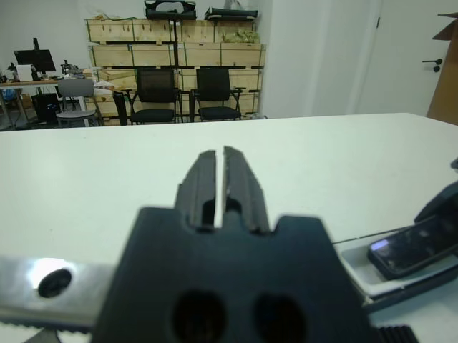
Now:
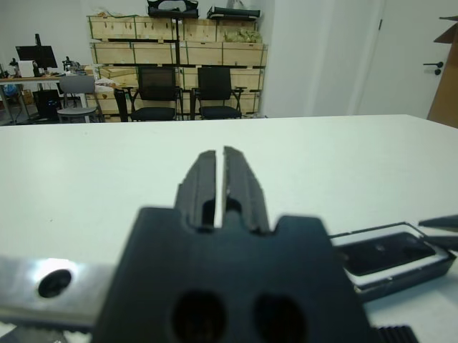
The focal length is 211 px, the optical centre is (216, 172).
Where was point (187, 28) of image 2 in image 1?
[185, 30]
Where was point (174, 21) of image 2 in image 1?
[172, 22]
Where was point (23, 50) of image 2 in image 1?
[21, 54]
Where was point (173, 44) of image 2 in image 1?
[171, 46]
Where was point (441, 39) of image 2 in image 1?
[439, 36]
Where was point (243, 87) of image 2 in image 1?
[242, 87]
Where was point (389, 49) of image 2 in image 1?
[388, 47]
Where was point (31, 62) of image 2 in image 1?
[29, 66]
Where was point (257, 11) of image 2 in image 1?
[255, 12]
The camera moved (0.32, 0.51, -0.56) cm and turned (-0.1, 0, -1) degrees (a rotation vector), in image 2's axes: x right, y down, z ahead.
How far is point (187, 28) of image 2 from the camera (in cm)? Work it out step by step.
In image 1: (185, 30)
Lens distortion: small
Corrected for the turn = (185, 30) rotated by (0.1, 0, 1) degrees = (187, 29)
Shift in y = 29 - 28 = 1 px, too small to triangulate
Depth by eye: about 250.3 cm
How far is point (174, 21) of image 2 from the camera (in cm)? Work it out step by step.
In image 1: (172, 22)
Lens distortion: small
Corrected for the turn = (172, 22) rotated by (0.1, 0, 1) degrees = (175, 21)
Shift in x = 175 - 174 = 1 px, too small to triangulate
Depth by eye: about 246.4 cm
